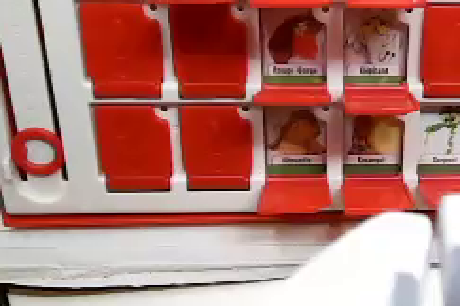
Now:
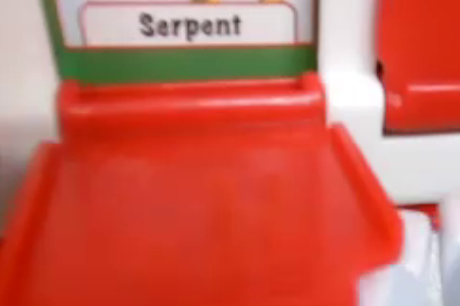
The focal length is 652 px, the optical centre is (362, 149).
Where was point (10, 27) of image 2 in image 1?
[410, 159]
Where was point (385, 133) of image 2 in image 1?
out of view
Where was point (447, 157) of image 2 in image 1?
out of view
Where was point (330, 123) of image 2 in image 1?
out of view
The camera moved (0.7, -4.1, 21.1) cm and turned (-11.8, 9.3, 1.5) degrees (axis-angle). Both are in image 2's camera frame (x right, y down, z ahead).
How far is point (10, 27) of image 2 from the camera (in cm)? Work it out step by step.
In image 1: (410, 159)
Lens distortion: small
Without the rotation = (410, 159) rotated by (11.8, -9.3, -1.5) degrees = (302, 23)
Shift in x = 302 - 10 = 292 px
Pixels from centre = 302 - 362 = -60 px
Depth = (focal length × move right - pixels from centre × move ahead) / shift = (652 × 0.7 - (-60) × 21.1) / 292 = (456.4 - (-1266)) / 292 = 1722.4 / 292 = 5.9 cm
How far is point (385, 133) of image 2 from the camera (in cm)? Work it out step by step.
In image 1: out of view, so can't triangulate
Estimated depth ≈ 7.4 cm
